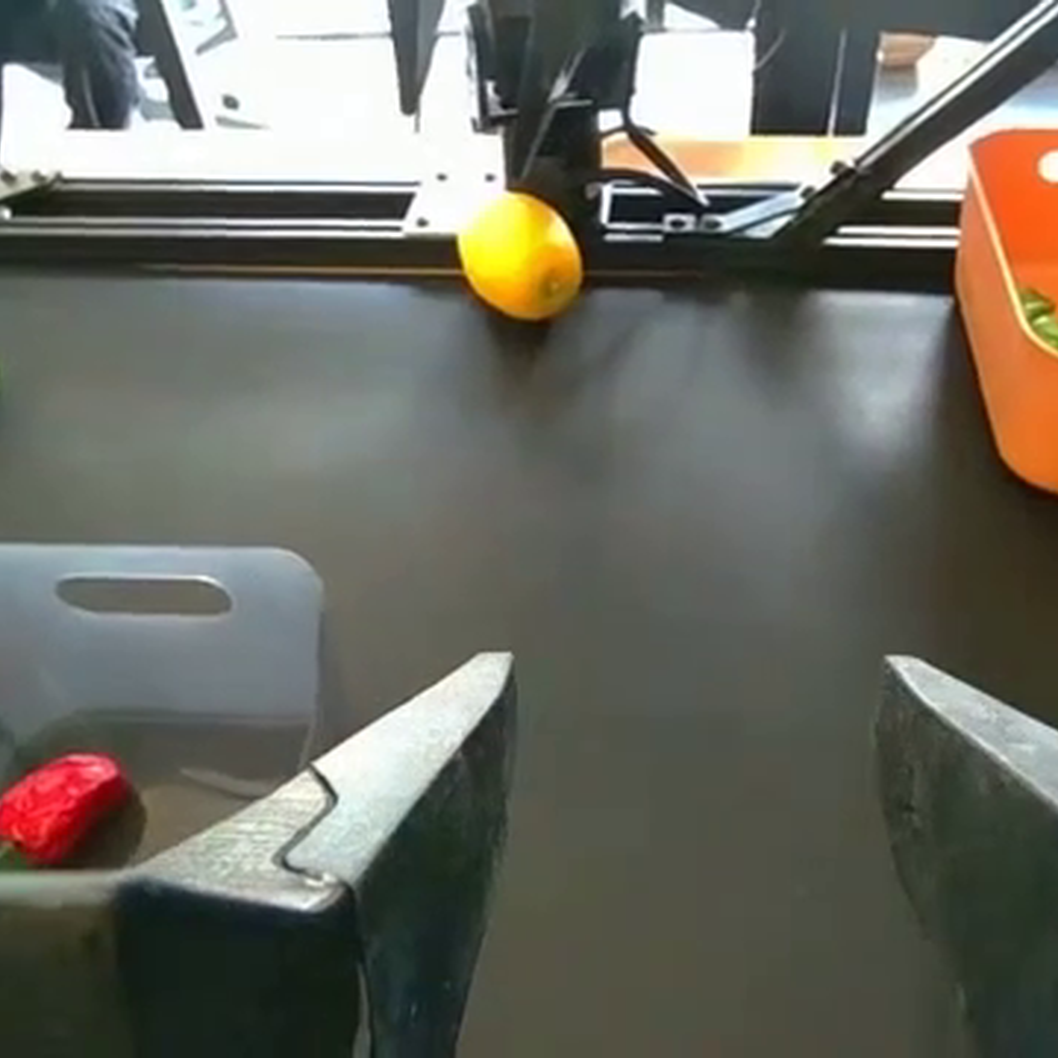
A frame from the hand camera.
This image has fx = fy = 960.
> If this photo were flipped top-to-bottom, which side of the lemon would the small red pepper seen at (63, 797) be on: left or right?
left
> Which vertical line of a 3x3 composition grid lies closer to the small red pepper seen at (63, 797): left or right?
left
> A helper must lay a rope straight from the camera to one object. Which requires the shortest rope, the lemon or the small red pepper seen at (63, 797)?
the small red pepper
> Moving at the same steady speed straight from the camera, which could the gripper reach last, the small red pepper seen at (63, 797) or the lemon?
the lemon
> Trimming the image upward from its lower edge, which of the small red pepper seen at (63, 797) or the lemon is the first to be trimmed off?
the small red pepper
